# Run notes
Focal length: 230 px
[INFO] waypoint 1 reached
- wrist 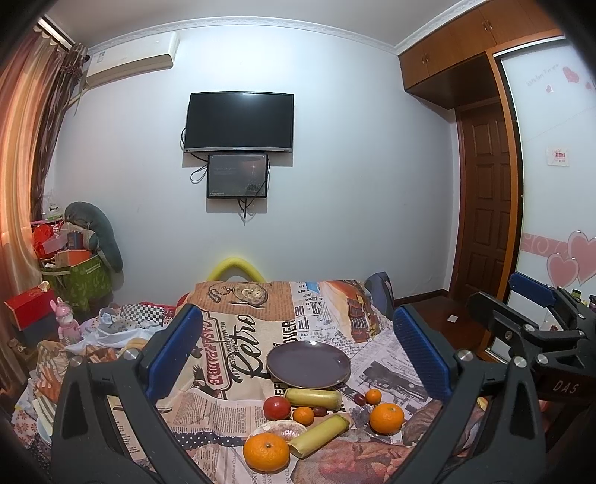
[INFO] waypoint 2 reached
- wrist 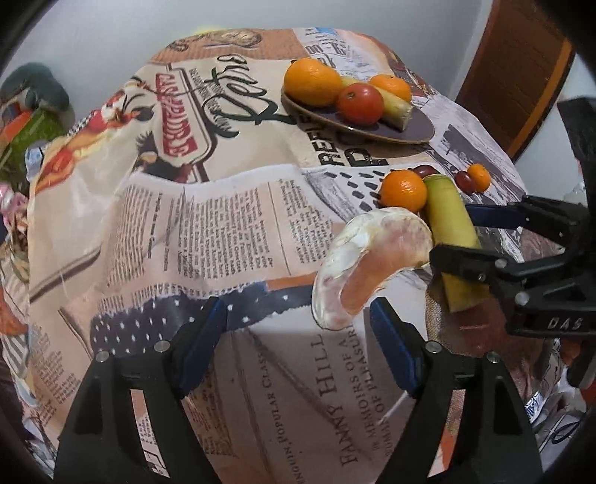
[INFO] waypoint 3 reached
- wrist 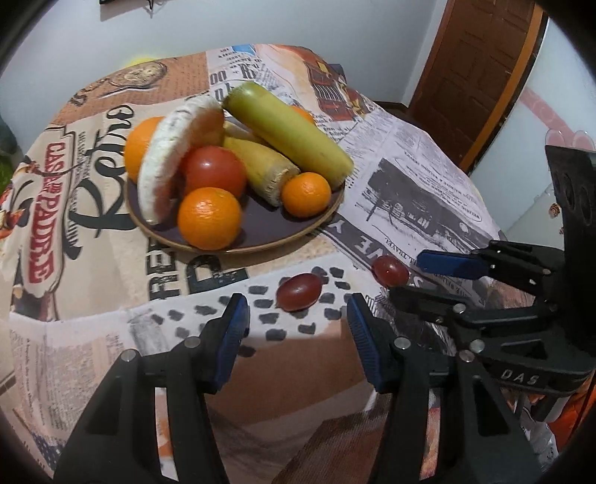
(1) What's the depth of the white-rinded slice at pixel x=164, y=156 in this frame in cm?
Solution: About 10.6 centimeters
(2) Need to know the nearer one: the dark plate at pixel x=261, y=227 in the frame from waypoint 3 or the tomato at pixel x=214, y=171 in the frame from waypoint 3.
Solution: The tomato
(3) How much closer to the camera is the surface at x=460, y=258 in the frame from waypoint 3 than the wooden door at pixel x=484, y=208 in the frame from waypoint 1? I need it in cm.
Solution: 144.9 centimeters
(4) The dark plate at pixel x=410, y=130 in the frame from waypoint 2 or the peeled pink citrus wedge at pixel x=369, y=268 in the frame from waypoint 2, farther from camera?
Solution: The dark plate
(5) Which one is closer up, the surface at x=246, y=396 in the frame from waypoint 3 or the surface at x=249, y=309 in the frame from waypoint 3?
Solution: The surface at x=246, y=396 in the frame from waypoint 3
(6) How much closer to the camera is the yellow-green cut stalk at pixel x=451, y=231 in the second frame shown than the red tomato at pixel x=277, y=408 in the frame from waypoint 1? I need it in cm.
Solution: 18.2 centimeters
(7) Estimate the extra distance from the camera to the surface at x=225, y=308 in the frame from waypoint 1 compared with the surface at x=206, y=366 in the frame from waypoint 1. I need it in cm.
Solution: About 26.1 centimeters
